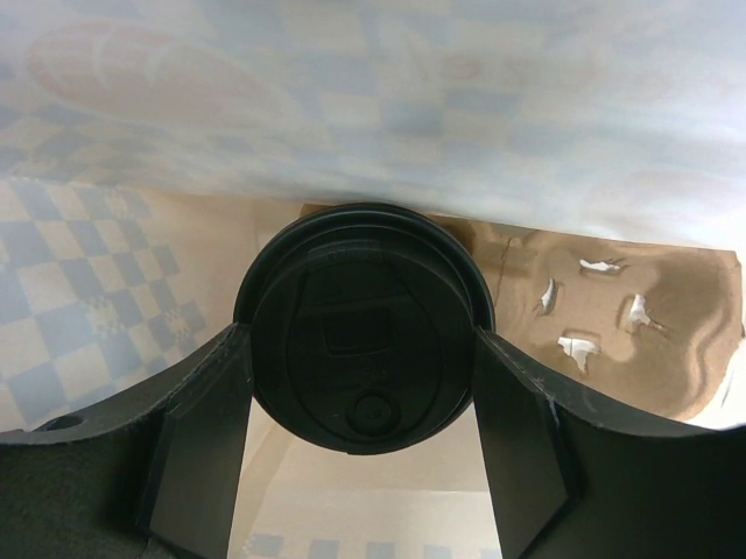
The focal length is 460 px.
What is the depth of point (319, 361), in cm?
14.2
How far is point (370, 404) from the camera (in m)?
0.147
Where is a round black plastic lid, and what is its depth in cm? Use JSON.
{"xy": [364, 302], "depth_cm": 13.7}
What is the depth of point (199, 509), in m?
0.097
